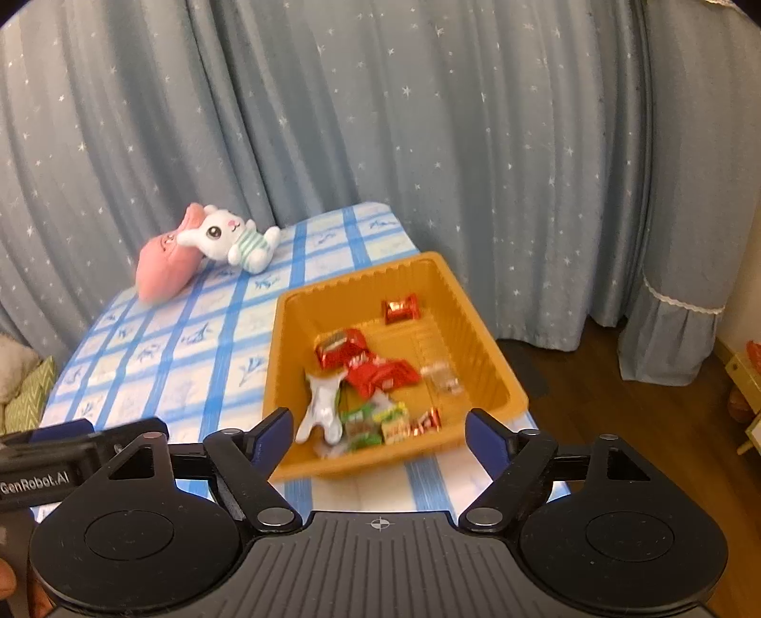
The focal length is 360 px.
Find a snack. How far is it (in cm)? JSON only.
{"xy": [395, 310], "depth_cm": 44.8}
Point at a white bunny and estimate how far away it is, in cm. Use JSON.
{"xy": [231, 239], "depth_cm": 61.1}
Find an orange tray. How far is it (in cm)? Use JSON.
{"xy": [450, 331], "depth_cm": 39.2}
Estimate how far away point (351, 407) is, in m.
0.355
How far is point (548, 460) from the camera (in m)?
0.074
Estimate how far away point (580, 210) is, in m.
0.926
